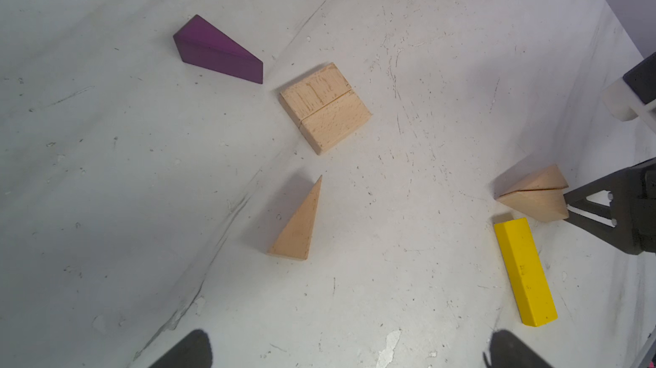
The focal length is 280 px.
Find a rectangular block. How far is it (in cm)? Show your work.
Position in the image: (521, 257)
Edges: (509, 277), (542, 267)
Span in the image = √((542 − 509)² + (277 − 267)²) = 34 px
Actual span ≈ 3.3 cm
Distance = focal length × actual span ÷ span in the image = 280 × 3.3 ÷ 34 = 27.2 cm
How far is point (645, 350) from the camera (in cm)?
30.7
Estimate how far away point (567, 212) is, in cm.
28.0
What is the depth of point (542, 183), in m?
0.280
